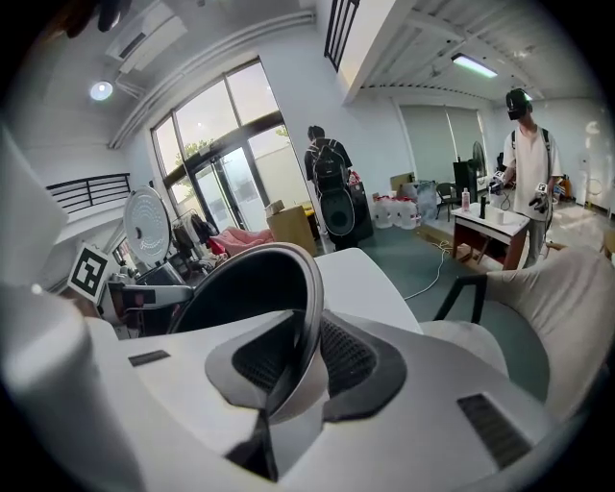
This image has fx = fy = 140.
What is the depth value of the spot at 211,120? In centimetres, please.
238.6 cm

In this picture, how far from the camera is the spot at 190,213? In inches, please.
107.9 in

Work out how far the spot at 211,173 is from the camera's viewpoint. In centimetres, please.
282.8 cm

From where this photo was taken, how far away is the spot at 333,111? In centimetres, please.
220.3 cm

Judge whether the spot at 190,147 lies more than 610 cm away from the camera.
no

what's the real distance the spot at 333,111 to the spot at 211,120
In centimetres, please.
270.8 cm

